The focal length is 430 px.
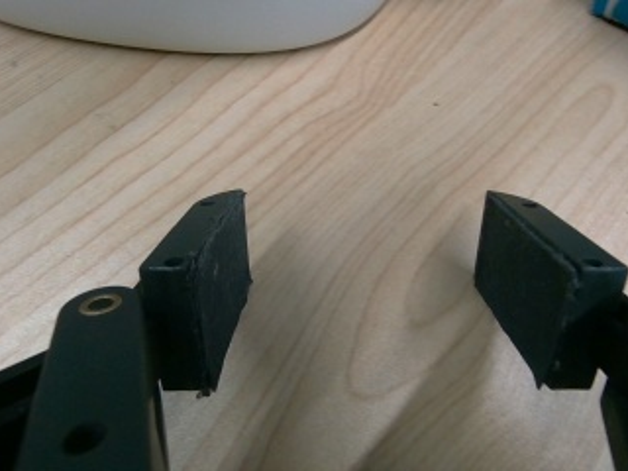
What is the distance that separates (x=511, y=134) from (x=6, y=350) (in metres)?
0.15

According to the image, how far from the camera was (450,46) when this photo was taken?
14.4cm

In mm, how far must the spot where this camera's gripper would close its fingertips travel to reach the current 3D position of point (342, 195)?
17

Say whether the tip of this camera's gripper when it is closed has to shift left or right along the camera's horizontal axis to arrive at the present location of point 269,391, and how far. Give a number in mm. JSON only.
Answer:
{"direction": "left", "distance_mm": 26}

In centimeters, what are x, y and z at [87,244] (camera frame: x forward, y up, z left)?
(11.5, -0.2, 6.0)

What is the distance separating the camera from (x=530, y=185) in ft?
0.39

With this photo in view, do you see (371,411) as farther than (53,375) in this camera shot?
Yes

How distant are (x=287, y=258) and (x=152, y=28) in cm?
8.9

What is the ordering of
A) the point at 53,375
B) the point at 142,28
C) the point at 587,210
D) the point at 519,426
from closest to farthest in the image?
the point at 53,375, the point at 519,426, the point at 587,210, the point at 142,28

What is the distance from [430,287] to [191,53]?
0.359ft

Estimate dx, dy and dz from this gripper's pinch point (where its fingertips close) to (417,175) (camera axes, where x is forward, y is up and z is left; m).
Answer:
(0.010, 0.019, -0.014)

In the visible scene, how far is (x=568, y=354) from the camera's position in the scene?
69mm

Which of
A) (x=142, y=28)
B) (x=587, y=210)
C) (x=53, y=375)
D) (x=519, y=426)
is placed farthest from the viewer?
(x=142, y=28)

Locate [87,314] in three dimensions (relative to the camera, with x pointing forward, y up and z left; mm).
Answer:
(66, -12, 34)

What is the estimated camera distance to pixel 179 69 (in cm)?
14.2

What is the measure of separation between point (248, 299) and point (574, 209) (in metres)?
0.09

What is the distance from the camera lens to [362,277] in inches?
4.25

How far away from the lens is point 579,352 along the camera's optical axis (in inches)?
2.71

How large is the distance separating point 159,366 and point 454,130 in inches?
4.07

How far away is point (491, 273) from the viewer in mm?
90

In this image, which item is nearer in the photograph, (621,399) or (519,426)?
(621,399)

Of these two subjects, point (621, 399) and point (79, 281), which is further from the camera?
point (79, 281)

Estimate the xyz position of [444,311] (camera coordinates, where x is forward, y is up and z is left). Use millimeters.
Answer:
(103, -19, -32)

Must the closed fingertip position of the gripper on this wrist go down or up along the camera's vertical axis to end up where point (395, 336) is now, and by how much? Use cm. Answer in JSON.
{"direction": "down", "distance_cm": 2.2}

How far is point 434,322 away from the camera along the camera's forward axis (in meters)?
0.10

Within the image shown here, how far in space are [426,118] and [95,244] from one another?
3.99 inches

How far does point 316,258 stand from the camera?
111 mm
